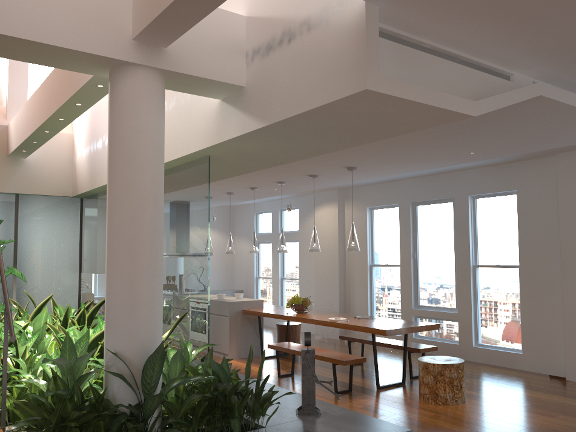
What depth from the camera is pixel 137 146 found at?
3.10 metres

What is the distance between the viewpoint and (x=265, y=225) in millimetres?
12004

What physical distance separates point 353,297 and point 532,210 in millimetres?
3611

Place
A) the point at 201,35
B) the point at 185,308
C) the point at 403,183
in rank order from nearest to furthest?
the point at 201,35, the point at 185,308, the point at 403,183

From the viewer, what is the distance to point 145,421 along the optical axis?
295 cm

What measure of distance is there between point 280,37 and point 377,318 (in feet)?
14.1

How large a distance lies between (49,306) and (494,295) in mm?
5873

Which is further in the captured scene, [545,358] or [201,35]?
[545,358]

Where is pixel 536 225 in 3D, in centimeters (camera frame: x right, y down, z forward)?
(317, 12, 681)

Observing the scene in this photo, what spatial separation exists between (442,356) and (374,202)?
3889mm

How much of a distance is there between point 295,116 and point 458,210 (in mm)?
5295

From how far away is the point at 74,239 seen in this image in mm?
7034

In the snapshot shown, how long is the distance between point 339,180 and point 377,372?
2.68m

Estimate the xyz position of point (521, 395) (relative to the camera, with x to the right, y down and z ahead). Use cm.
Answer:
(246, 189, 561)

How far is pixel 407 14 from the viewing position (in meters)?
2.78

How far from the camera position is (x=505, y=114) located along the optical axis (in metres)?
4.06

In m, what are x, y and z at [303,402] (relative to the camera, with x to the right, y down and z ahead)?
(0.11, 1.29, 3.72)

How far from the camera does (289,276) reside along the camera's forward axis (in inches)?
443

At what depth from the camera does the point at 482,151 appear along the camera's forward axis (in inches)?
214

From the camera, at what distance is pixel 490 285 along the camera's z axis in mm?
7385

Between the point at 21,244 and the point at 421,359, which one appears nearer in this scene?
the point at 421,359

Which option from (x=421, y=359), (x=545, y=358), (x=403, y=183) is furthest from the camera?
(x=403, y=183)
